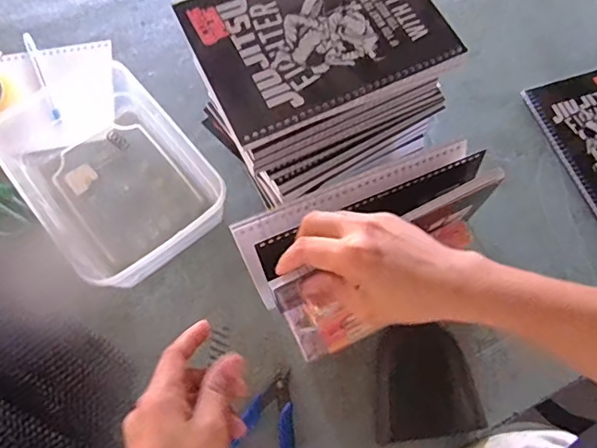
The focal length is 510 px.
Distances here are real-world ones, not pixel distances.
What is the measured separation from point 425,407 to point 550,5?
1.927 feet

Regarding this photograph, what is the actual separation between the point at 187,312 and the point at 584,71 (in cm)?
57.8

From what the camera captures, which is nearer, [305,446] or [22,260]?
[305,446]

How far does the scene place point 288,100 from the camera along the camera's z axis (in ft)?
1.247

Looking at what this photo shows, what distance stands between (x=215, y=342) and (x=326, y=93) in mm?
203

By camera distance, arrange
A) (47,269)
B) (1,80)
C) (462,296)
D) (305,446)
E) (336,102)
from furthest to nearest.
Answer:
(1,80) > (47,269) > (305,446) > (336,102) > (462,296)

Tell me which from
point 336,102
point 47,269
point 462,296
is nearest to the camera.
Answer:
point 462,296

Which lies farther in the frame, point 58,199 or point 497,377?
point 58,199

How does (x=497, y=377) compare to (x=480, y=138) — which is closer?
(x=497, y=377)

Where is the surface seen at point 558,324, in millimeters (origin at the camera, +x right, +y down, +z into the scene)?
(173, 67, 325)

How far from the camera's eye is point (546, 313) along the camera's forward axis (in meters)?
0.321

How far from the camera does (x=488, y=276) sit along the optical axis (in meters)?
0.321

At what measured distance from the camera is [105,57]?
673 mm

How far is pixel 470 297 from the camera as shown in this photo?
31.9 cm

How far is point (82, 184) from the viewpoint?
59.6cm

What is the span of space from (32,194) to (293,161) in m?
0.272

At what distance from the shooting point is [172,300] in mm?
552

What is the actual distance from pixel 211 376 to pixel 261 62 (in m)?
0.233

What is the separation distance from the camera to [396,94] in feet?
1.550

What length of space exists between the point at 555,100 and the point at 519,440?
16.07 inches

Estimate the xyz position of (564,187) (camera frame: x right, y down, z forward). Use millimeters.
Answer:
(310, -43, 561)

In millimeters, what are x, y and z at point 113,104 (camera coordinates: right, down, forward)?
(-227, -149, 648)

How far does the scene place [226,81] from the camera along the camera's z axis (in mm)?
388
